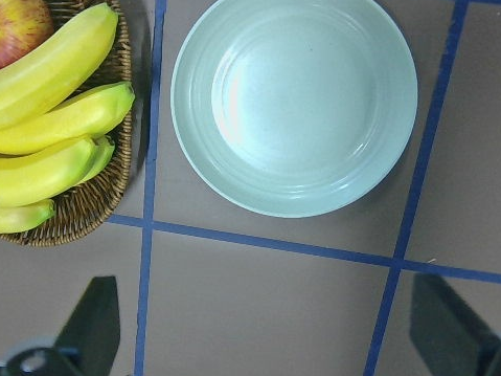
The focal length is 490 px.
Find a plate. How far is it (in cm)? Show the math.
Pixel: (294, 96)
Edge pixels: (171, 95), (416, 95)
Span in the image = 416 - 171 = 245 px
Actual span ≈ 19.6 cm
Distance from the camera = focal length · actual span / span in the image = 490 · 19.6 / 245 = 39.2 cm
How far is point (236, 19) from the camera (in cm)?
38.7
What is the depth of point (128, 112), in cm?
38.8
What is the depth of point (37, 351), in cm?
10.1
